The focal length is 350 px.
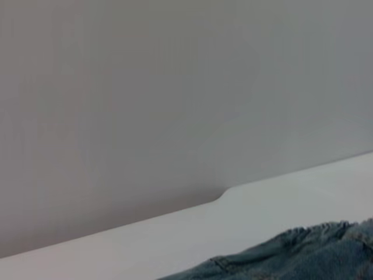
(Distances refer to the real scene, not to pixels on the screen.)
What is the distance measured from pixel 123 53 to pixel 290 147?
304 millimetres

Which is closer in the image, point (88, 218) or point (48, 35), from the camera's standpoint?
point (48, 35)

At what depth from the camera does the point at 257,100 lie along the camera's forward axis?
1.566 feet

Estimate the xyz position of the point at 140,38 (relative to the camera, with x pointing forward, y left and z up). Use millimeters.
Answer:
(365, 43, 106)

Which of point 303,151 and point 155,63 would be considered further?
point 303,151

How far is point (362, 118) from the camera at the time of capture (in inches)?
24.31

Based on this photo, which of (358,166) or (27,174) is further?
(358,166)

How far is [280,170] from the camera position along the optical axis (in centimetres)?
54.4

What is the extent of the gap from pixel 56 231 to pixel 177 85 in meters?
0.202

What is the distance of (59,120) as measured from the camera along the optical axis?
34.0 cm

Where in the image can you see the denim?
[303,254]

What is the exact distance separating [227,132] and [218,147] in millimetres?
22

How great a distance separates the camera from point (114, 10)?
1.123 feet

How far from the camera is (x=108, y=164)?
383mm

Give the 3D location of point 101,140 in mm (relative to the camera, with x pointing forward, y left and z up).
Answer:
(370, 85, 1)

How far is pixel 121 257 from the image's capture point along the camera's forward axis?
0.337 metres

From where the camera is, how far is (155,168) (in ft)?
1.372

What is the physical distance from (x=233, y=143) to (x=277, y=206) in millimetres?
99
